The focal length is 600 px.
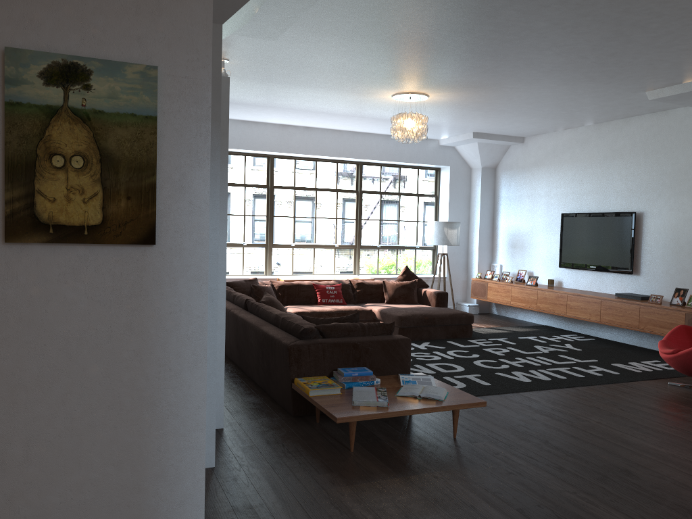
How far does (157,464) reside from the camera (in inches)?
83.4

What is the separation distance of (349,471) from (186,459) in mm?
1551

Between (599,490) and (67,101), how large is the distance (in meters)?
3.23

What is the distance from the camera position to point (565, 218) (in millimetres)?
8863

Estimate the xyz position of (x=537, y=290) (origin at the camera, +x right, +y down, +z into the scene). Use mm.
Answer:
(2832, 465, 8859)

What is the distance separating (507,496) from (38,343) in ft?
8.12

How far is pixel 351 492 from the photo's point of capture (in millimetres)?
3217

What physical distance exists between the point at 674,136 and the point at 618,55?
2.69 meters

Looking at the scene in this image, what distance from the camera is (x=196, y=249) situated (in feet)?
6.98

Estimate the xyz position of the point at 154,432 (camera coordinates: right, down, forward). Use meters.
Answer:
(-0.67, 0.61, 2.11)

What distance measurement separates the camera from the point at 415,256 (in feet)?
35.2

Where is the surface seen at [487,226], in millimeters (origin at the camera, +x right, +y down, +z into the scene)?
(2481, -586, 10500)

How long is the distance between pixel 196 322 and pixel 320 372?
8.05ft

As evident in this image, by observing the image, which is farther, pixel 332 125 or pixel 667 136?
pixel 332 125

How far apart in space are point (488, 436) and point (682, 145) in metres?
5.06

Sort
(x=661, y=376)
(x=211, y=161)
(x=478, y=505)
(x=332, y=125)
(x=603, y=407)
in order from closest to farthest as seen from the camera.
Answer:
(x=478, y=505)
(x=211, y=161)
(x=603, y=407)
(x=661, y=376)
(x=332, y=125)

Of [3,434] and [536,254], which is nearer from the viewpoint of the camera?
[3,434]

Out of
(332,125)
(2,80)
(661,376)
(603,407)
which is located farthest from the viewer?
(332,125)

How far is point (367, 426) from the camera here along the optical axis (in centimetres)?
429

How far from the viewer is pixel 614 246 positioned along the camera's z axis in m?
8.05

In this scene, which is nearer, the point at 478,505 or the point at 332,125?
the point at 478,505

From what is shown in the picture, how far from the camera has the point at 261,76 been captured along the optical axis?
6.29 meters

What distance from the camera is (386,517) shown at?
2.94 meters
